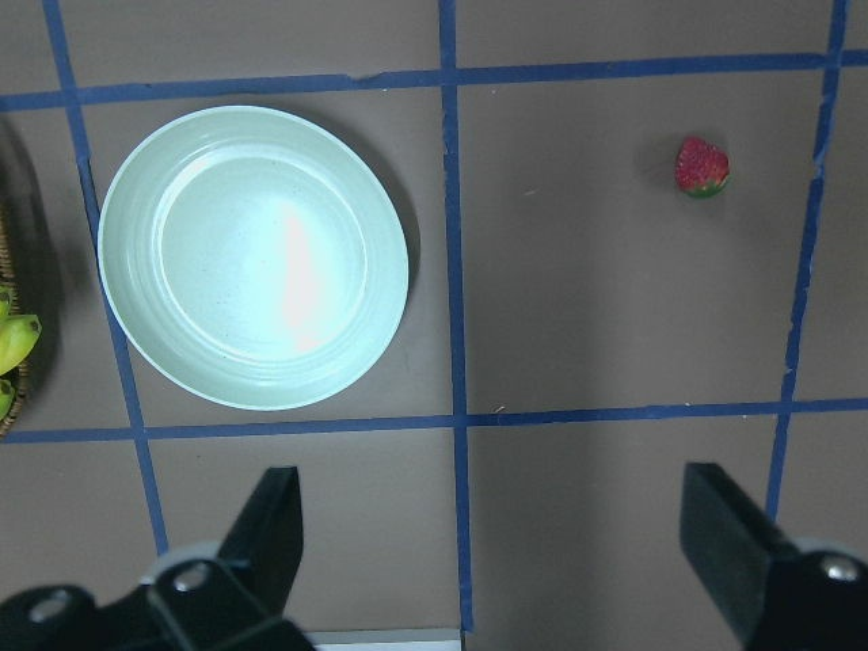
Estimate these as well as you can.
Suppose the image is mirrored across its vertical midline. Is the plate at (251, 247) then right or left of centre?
Right.
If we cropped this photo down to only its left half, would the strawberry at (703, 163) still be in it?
No.
